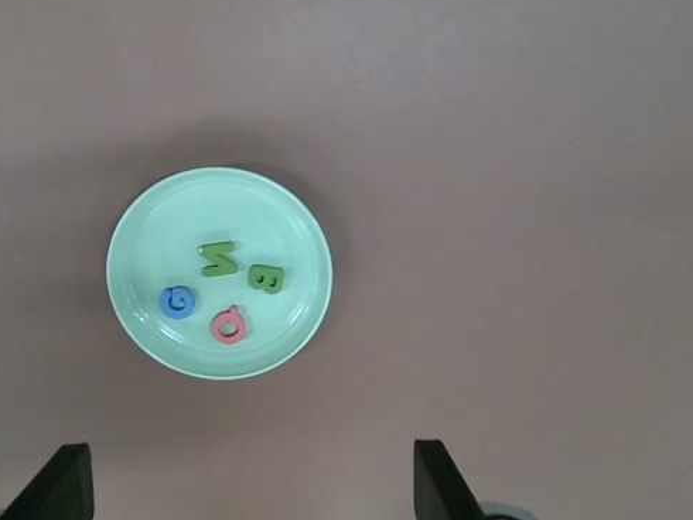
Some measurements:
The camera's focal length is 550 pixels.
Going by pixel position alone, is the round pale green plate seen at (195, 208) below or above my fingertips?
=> above
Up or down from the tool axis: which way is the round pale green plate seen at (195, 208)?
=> up
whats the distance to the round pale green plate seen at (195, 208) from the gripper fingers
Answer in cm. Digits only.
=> 34.4
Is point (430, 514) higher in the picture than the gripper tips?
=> no
